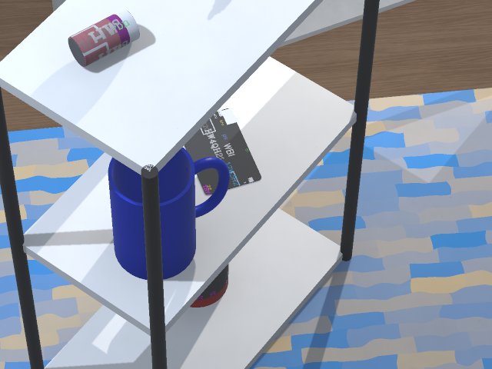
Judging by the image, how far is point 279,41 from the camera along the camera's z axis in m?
1.449

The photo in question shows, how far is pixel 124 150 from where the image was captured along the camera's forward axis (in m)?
1.378

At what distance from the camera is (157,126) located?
1.392 m

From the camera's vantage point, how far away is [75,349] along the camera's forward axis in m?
1.822

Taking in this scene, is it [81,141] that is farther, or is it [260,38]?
[81,141]

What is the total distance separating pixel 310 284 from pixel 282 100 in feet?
0.801

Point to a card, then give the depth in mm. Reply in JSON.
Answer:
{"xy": [224, 147], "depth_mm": 1674}

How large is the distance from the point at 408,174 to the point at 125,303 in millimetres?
490

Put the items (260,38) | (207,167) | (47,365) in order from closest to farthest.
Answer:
(260,38) → (207,167) → (47,365)

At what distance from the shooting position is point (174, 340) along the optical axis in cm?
182.9

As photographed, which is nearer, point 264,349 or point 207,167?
point 207,167

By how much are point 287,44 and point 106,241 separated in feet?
5.234

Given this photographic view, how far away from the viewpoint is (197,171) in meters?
1.545

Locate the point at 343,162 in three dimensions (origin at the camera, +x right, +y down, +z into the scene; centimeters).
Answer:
(10.4, -2.4, 197.4)

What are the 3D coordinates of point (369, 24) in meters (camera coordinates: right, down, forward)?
(0.107, -0.139, 1.594)

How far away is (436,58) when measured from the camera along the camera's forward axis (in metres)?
3.157

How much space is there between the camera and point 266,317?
1.846m

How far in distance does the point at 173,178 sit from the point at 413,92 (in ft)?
5.186
